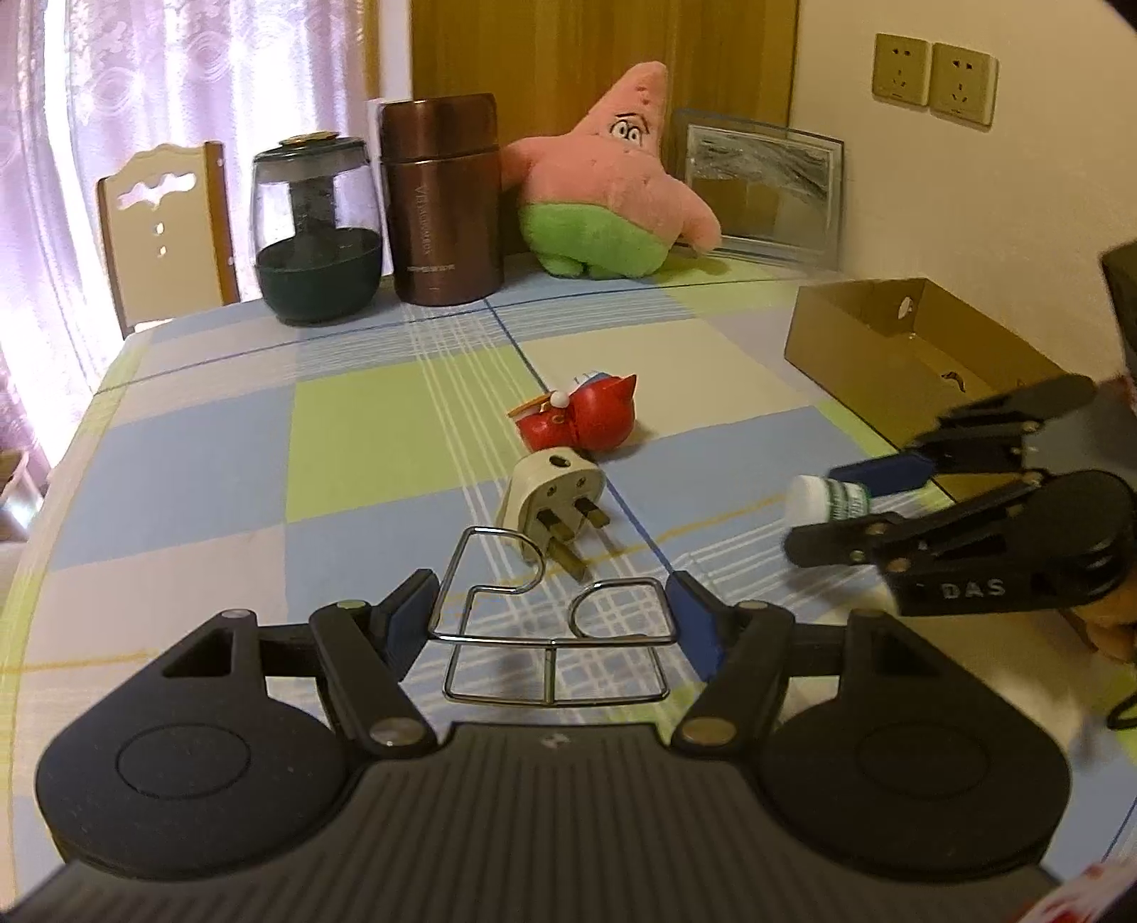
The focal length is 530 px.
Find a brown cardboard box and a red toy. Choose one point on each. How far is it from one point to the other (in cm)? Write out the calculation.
Brown cardboard box: pixel (882, 363), depth ≈ 30.4 cm
Red toy: pixel (594, 418), depth ≈ 28.2 cm
Gap across the image ≈ 20.3 cm
Depth gap = 30.4 - 28.2 = 2.2 cm
Distance = √(gap across the image² + depth gap²) = √(20.3² + 2.2²) = 20.4 cm
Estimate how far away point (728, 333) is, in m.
0.432
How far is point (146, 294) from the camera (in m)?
0.888
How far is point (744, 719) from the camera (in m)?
0.062
